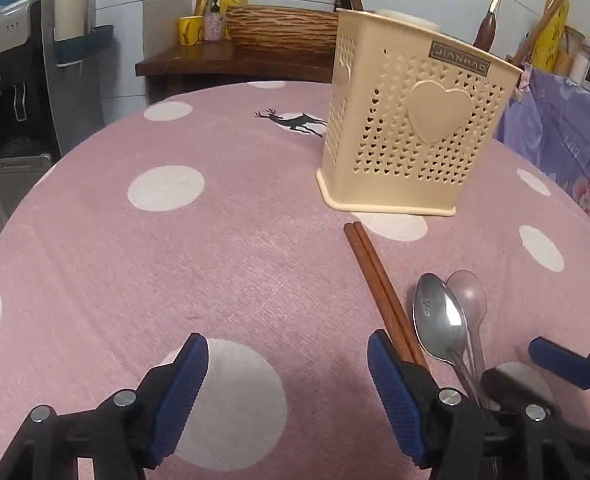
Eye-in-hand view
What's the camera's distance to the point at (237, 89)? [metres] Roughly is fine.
About 0.47 metres
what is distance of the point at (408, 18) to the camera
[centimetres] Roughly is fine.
About 56 centimetres
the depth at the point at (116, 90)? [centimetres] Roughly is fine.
About 75 centimetres
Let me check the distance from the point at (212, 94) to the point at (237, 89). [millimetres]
About 47 millimetres
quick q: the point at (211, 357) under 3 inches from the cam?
No
